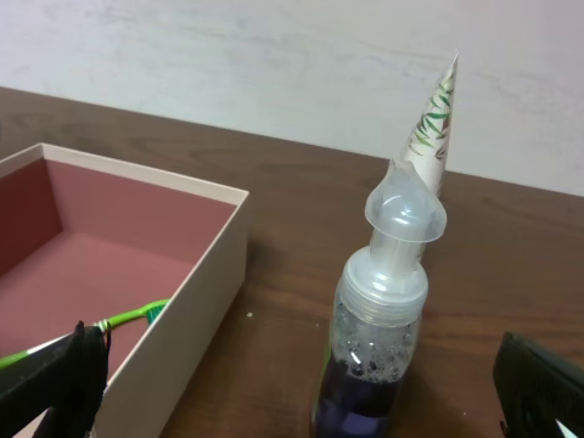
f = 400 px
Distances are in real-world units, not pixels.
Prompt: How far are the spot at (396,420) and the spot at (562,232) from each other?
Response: 14.4 inches

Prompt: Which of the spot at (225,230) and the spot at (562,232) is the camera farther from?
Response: the spot at (562,232)

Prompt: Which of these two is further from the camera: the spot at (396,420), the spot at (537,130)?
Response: the spot at (537,130)

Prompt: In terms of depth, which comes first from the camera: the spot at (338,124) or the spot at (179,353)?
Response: the spot at (179,353)

